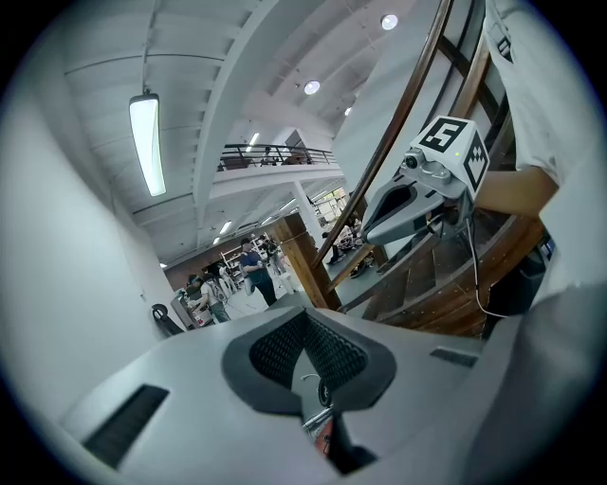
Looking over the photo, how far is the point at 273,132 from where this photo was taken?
4202mm

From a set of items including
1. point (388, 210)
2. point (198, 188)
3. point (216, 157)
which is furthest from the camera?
point (198, 188)

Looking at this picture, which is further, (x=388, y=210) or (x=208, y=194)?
(x=208, y=194)

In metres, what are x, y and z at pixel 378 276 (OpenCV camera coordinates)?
(1.167, 0.578, 1.997)

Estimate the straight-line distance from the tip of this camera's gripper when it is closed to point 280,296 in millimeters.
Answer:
3364

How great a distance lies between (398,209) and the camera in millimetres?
159

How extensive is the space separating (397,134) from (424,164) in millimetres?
436

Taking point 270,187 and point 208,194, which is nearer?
point 208,194

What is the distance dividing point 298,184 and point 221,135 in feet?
9.351

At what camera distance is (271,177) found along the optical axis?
3301 millimetres

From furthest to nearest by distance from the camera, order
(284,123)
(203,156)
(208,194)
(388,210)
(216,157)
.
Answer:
(284,123) → (208,194) → (216,157) → (203,156) → (388,210)

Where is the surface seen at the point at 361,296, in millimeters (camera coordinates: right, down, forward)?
(360, 357, 797)

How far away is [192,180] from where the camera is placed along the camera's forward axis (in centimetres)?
183.0

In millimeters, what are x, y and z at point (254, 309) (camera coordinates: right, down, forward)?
(-1250, 1841, 3372)

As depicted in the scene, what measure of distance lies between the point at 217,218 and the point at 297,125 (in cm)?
419.3

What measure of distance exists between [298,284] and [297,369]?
2.044 meters

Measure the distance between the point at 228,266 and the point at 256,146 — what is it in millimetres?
4677

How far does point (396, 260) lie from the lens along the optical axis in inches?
64.30

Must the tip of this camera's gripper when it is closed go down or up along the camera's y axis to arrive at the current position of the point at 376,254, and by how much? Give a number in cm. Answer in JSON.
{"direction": "down", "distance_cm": 18.7}

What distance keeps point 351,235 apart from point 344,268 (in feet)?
12.003

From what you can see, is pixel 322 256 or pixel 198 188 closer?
pixel 322 256

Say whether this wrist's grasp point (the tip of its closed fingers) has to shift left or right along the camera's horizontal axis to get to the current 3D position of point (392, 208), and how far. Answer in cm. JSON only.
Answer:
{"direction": "right", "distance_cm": 12.3}

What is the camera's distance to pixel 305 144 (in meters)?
4.852

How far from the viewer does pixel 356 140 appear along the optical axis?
1.584m

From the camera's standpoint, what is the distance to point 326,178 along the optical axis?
16.397ft

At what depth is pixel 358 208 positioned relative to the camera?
76.17 inches

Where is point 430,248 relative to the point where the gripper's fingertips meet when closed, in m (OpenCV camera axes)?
(0.503, -0.013, 0.350)
